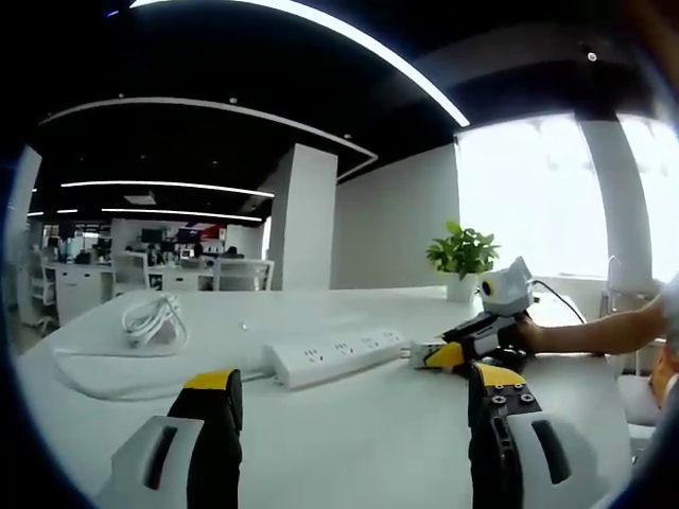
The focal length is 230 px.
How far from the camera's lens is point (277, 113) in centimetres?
217.1

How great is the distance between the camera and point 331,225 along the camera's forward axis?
121.33 inches

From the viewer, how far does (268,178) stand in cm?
380.0

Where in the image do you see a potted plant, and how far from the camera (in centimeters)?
[463,258], 86.7 centimeters

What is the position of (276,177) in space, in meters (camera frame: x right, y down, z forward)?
(-1.087, -1.310, 3.040)

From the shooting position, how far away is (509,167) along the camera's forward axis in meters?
1.74

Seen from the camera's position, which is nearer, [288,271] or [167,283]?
[167,283]

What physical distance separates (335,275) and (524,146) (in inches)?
134.69

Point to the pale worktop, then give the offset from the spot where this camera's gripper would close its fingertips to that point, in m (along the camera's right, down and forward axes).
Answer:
(349,445), offset (0.003, 0.085, 0.005)

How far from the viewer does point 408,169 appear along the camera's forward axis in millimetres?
2783

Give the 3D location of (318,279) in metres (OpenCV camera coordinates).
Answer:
(-0.404, 0.182, 2.950)

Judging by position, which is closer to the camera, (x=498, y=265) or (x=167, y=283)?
(x=167, y=283)

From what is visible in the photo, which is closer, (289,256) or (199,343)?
(199,343)

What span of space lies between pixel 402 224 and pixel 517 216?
4.837ft

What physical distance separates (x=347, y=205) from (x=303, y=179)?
44.75 inches

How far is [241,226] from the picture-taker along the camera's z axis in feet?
15.36

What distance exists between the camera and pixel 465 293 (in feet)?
2.83

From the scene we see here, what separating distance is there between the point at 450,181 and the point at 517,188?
82.4 cm

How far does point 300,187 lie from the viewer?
276.1 centimetres
